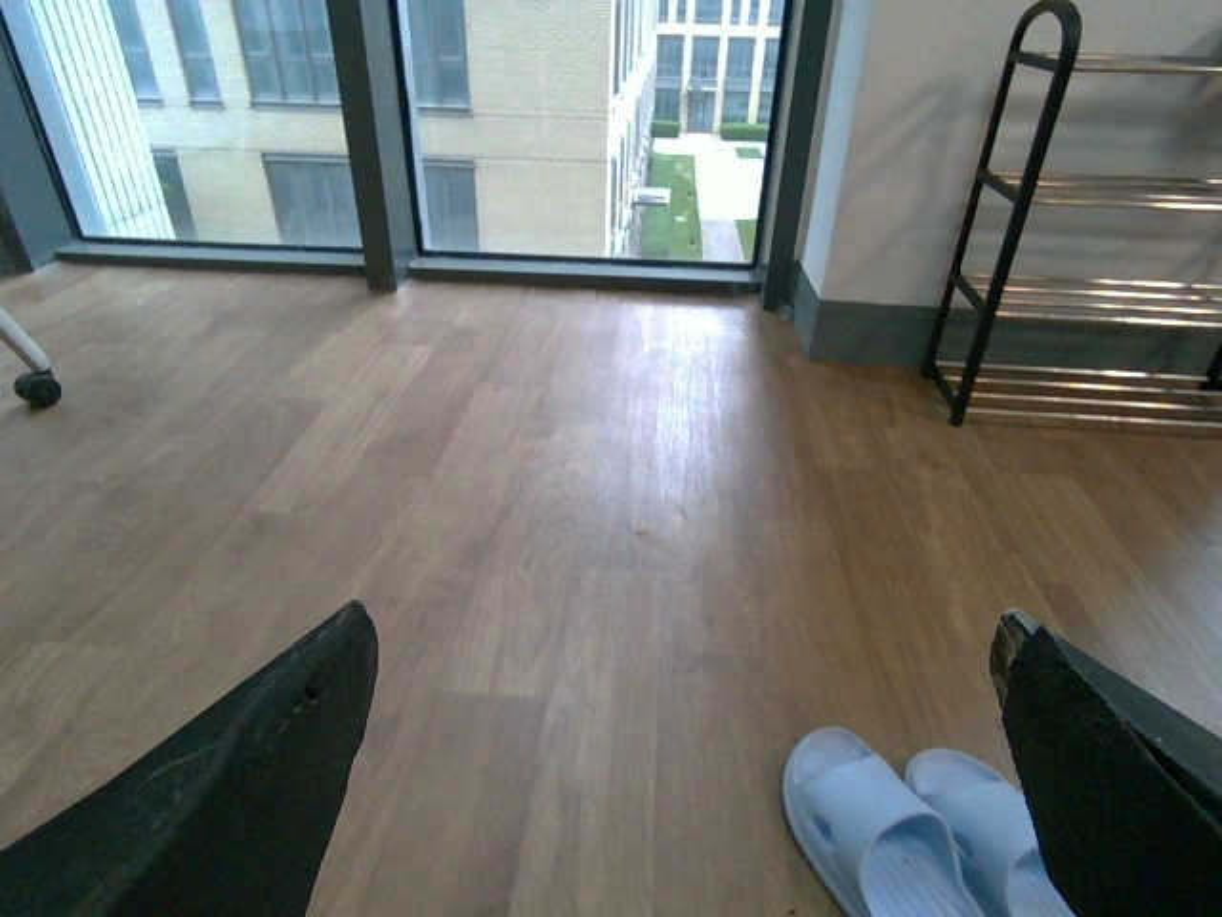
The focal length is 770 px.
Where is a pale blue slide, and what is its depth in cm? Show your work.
Location: (881, 849)
Endpoints: (820, 875), (925, 805)
Span in pixels = √((925 − 820)² + (875 − 805)²) = 126 px
Physical span ≈ 9.2 cm
Distance from the camera = focal length × physical span / span in pixels = 770 × 9.2 / 126 = 56.2 cm
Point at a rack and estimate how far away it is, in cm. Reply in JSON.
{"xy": [1114, 396], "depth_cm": 123.9}
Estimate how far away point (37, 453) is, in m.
1.066
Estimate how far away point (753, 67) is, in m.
1.512
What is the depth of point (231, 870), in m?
0.069
